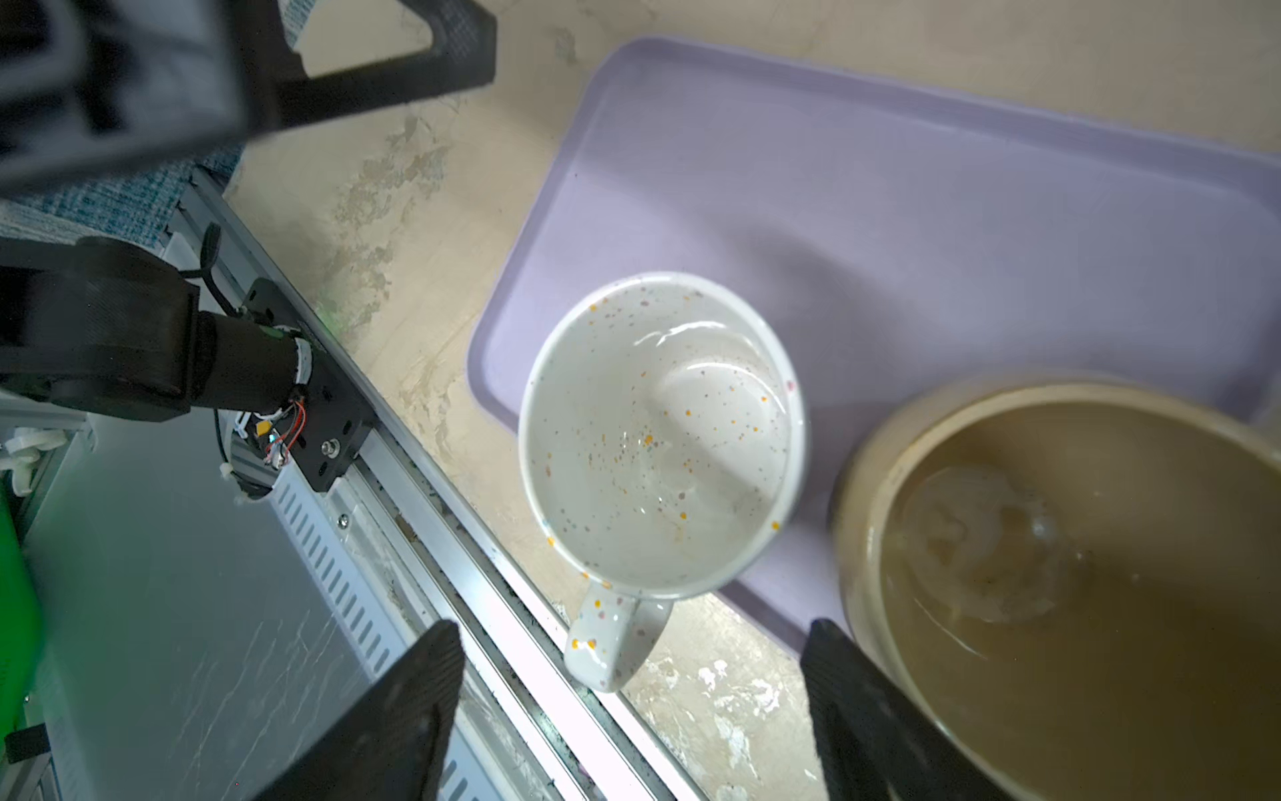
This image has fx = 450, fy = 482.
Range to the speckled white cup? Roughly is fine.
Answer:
Around 225 millimeters.
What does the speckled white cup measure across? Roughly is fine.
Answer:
Around 85 millimeters.
